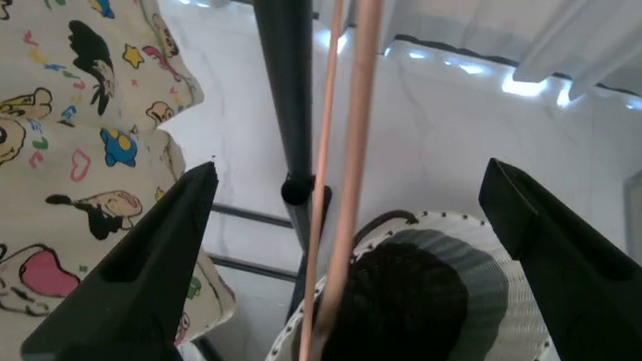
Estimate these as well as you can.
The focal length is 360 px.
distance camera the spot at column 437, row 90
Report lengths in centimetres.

around 115.2 cm

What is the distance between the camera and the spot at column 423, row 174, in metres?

around 1.085 m

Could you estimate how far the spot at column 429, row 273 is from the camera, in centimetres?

around 93.3 cm

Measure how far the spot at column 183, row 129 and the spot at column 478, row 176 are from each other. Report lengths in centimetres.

around 91.0 cm

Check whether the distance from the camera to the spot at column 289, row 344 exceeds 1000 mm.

no

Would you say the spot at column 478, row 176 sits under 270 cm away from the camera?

yes

